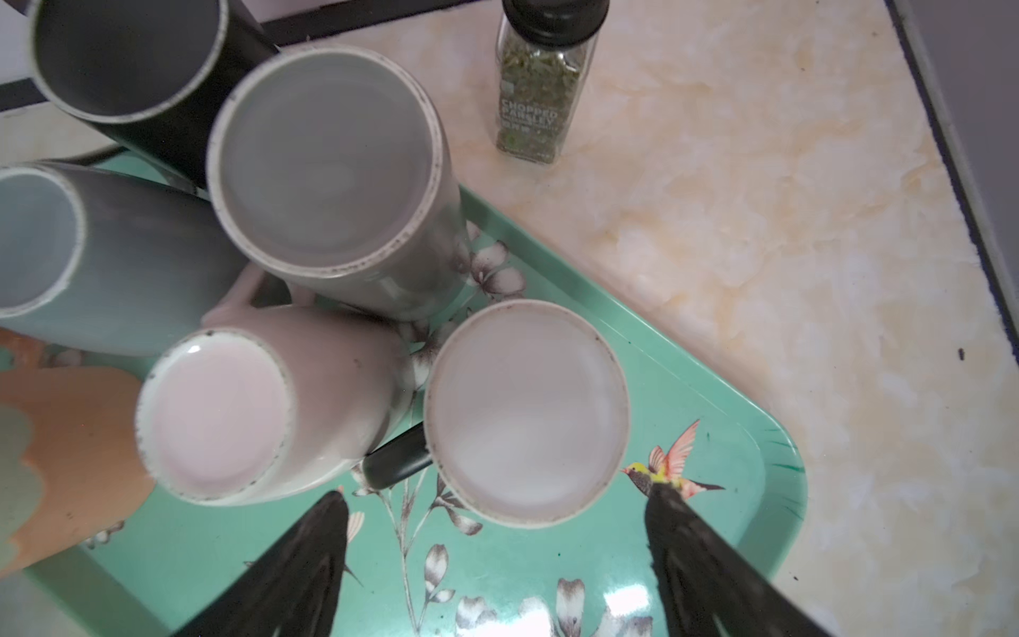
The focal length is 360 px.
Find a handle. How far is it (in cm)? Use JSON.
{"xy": [401, 456], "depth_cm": 14.8}
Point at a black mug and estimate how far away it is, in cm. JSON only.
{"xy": [139, 67], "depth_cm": 13.6}
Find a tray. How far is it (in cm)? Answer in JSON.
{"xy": [571, 571], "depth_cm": 20.6}
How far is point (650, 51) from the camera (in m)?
0.243
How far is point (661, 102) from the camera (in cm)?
23.9
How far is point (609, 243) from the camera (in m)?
0.229
